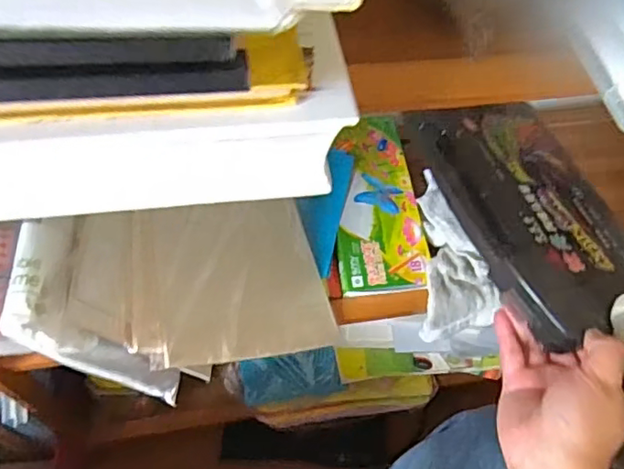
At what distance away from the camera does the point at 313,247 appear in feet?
1.909

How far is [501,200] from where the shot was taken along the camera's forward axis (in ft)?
1.505

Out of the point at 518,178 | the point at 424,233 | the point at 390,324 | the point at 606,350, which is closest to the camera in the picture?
the point at 606,350

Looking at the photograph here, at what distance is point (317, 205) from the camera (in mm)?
604

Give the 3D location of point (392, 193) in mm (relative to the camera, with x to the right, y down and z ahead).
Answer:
(85, -43, 617)

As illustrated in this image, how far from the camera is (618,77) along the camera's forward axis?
0.279 meters

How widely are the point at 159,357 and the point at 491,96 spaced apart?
298 millimetres

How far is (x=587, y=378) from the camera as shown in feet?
1.177

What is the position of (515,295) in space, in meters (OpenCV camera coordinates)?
(0.142, 0.043, 0.410)

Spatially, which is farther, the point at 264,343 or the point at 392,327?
the point at 392,327

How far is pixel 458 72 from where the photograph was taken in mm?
310

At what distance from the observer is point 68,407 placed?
0.800 metres

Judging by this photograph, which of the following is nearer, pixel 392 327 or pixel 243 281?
pixel 243 281

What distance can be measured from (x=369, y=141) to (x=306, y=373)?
0.350m

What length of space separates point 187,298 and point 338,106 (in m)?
0.287

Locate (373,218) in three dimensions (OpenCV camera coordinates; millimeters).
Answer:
(63, -16, 602)

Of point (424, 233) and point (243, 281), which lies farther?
point (424, 233)

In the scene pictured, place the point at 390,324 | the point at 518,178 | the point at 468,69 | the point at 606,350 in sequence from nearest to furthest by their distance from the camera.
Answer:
the point at 468,69
the point at 606,350
the point at 518,178
the point at 390,324

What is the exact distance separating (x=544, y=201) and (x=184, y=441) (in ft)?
2.160

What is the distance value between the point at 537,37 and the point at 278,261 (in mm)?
306

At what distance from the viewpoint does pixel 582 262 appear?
45.3 cm

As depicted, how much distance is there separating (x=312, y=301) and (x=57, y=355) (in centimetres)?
22.9

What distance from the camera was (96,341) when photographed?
1.361 ft
